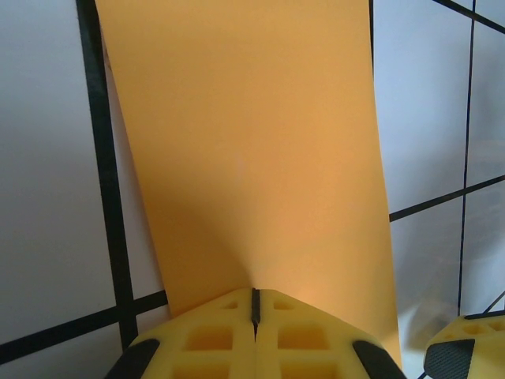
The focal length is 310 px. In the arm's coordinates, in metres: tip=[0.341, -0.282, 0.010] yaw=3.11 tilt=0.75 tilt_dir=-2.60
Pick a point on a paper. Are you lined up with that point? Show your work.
Paper: at (252, 143)
Spot straight below the gripper: (250, 302)
Gap right in the picture ≈ -0.001 m
Gap up in the picture ≈ 0.048 m
Picture right, in the arm's axes = (cos(yaw), sin(yaw)) = (cos(3.11), sin(3.11)) = (-1.000, 0.032)
Picture up, in the arm's axes = (-sin(yaw), cos(yaw)) = (-0.032, -1.000)
Move = gap right × picture right + gap up × picture up = -0.001 × (-1.000, 0.032) + 0.048 × (-0.032, -1.000) = (-0.001, -0.048) m
Target = tip + move = (0.341, -0.282) + (-0.001, -0.048) = (0.340, -0.330) m
Distance to move = √((-0.001)² + (-0.048)²) = 0.048 m
Lined up (within 0.02 m)? 0.048 ≥ 0.02, so no
